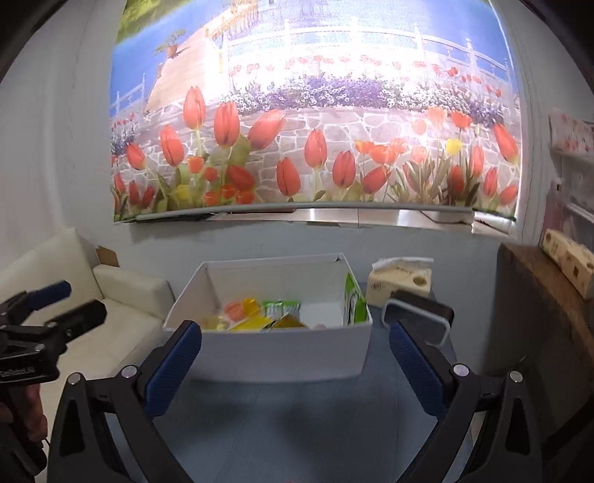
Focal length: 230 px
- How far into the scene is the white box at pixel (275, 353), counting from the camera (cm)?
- approximately 28.1 centimetres
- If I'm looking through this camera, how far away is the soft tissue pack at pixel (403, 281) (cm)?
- approximately 41.3 centimetres
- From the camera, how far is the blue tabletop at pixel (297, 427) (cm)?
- approximately 24.5 centimetres
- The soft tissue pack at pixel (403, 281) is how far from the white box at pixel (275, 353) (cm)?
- approximately 28.6 centimetres
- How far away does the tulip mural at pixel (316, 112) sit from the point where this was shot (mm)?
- approximately 468 millimetres
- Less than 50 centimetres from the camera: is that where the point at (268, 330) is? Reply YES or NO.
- YES
